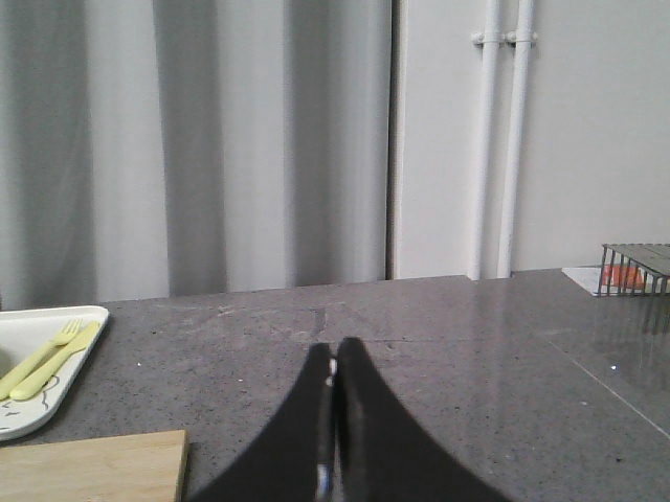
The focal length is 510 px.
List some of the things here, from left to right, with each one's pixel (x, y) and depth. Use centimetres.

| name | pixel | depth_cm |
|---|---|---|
| yellow fork | [17, 374] | 51.3 |
| white tray | [22, 333] | 62.1 |
| wooden cutting board | [140, 468] | 37.4 |
| white pipe | [491, 38] | 71.3 |
| white pipe | [523, 39] | 71.7 |
| black wire rack | [626, 269] | 73.2 |

